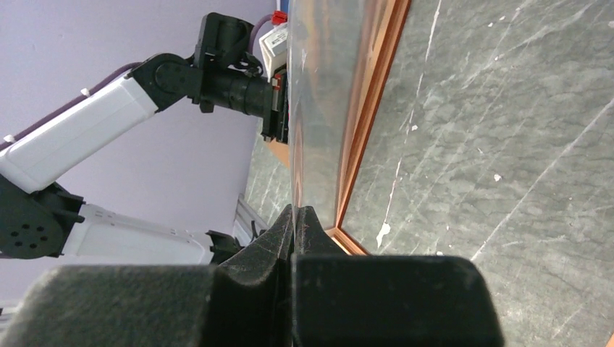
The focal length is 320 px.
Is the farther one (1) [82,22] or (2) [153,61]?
(1) [82,22]

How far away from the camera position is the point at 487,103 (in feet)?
0.949

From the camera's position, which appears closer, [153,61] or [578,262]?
[578,262]

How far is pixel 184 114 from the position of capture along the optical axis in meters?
0.731

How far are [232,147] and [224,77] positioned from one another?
0.406 metres

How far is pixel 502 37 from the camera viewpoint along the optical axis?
0.929ft

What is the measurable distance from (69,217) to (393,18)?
0.485 m

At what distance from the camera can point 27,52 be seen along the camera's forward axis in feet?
1.904

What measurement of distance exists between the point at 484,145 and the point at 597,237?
10.9 centimetres

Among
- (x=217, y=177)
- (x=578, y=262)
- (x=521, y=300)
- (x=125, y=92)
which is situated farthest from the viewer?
(x=217, y=177)

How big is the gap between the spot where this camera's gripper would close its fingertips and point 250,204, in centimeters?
65.7

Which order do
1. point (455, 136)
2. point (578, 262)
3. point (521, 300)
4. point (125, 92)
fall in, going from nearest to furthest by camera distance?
point (578, 262) < point (521, 300) < point (455, 136) < point (125, 92)

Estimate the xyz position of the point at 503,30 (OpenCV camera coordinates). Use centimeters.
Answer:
(17.4, -12.9, 28.3)

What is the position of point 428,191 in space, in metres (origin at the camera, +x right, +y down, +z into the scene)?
(0.124, 0.021, 0.336)

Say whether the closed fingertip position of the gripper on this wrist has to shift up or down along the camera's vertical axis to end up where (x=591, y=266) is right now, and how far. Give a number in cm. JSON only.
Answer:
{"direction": "down", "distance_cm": 4.7}

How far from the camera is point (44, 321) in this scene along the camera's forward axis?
0.098 ft

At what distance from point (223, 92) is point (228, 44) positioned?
6.2 cm

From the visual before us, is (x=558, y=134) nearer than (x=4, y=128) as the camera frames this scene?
Yes

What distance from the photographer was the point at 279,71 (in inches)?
15.56

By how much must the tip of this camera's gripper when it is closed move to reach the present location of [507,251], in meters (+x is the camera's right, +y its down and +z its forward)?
(0.170, 0.048, 0.112)

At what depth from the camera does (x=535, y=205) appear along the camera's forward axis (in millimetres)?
247

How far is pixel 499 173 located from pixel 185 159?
681mm

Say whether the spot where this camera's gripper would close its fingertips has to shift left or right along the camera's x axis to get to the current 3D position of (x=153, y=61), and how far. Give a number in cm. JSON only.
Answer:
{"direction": "left", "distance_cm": 19.0}

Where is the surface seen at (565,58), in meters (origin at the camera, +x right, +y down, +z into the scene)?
(0.195, -0.087, 0.240)

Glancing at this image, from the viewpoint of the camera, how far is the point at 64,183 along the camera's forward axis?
0.656m

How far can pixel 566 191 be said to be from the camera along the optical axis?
23.1cm

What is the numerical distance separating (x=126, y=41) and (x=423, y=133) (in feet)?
2.078
